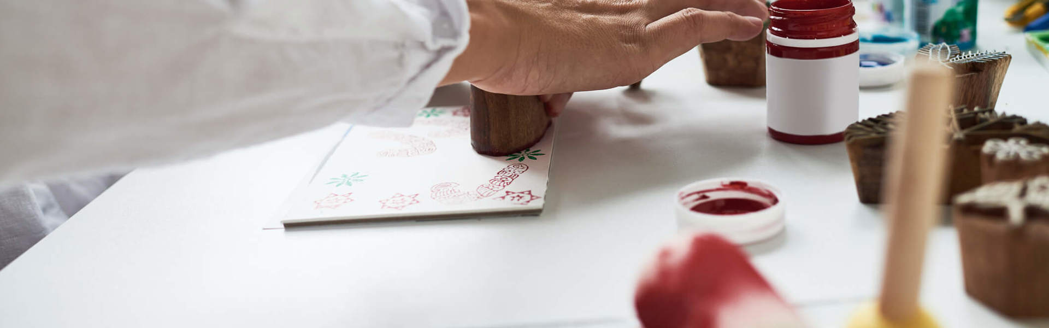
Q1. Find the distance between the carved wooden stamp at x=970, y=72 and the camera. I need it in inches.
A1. Roughly 25.3 inches.

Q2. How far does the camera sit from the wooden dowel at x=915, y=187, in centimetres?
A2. Roughly 39.6 centimetres.

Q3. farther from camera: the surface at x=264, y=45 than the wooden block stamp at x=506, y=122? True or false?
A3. False.

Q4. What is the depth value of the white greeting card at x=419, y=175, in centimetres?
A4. Roughly 66.7 centimetres.

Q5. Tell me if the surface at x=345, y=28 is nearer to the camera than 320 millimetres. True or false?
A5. False.

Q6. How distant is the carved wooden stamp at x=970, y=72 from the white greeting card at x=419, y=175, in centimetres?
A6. Roughly 31.1 centimetres.

